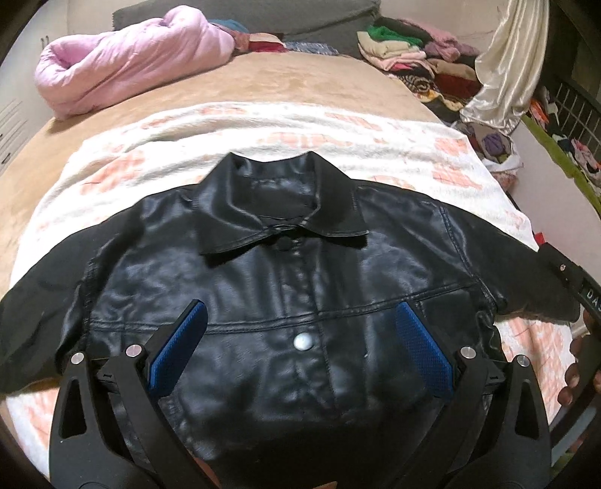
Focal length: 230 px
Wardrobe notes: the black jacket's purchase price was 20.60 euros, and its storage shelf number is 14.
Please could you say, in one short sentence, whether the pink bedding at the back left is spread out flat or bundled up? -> The pink bedding is bundled up in a puffy heap.
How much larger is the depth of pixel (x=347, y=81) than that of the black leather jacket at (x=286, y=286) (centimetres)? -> 53.4
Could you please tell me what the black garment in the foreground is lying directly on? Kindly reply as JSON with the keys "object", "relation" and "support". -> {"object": "black garment", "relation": "on", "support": "white cloth with orange-pink patches"}
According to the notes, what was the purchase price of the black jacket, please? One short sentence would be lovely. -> The black jacket's purchase price was 20.60 euros.
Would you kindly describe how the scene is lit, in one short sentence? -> The scene is fairly evenly lit, with soft shiny highlights on the black material.
